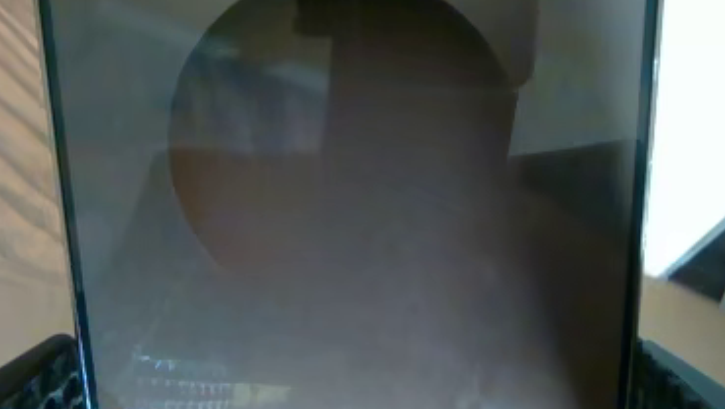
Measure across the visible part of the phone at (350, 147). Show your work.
True size ≈ 7.9 cm
Opposite edges: (57, 147), (645, 147)
Size in pixels = 645 - 57 = 588 px
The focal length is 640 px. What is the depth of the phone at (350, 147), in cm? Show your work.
Depth = focal length × true size / size in pixels = 640 × 7.9 / 588 = 8.6 cm
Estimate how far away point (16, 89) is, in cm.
27.8
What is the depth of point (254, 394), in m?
0.094
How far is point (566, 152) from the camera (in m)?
0.086
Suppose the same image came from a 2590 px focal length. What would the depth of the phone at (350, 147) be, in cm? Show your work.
Depth = focal length × true size / size in pixels = 2590 × 7.9 / 588 = 34.8 cm
